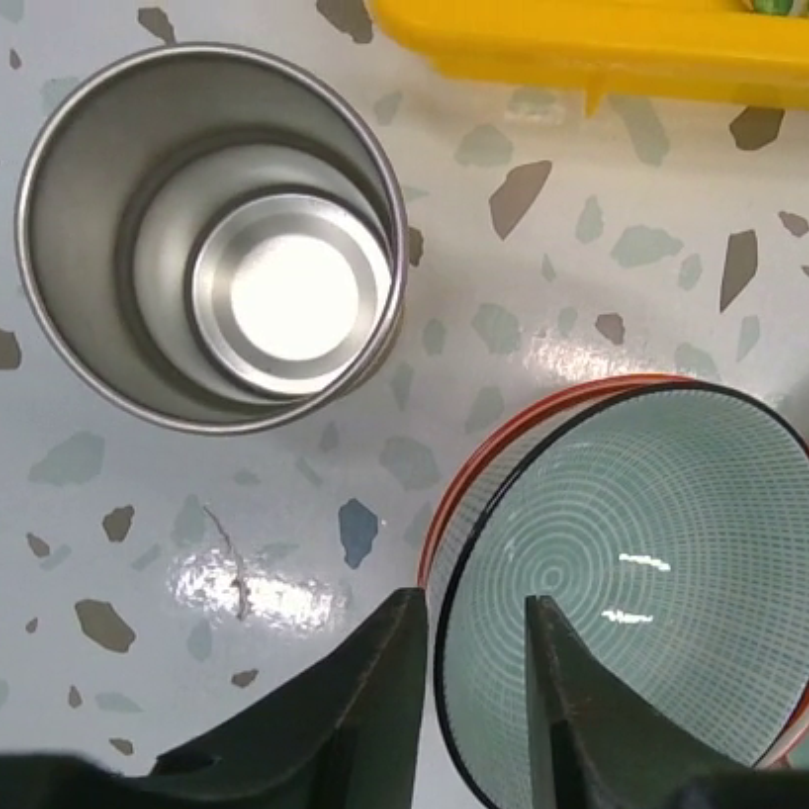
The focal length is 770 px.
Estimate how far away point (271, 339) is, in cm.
23.7
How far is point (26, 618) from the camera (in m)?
0.239
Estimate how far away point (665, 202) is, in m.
0.242
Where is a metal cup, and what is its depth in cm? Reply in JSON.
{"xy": [212, 228], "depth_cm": 23.0}
